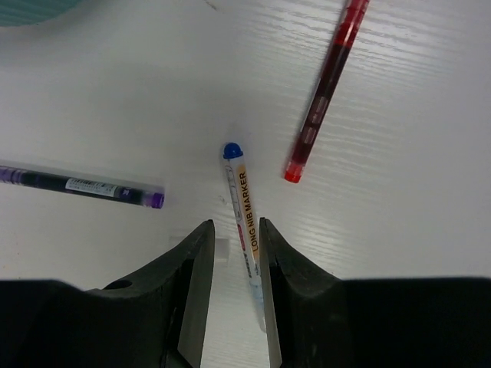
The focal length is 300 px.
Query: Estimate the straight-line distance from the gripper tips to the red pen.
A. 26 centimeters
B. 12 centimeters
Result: B.
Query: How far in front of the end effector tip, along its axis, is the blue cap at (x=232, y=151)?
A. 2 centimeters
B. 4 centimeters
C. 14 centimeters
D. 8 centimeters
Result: B.
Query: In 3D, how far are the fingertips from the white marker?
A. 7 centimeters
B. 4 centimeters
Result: B.
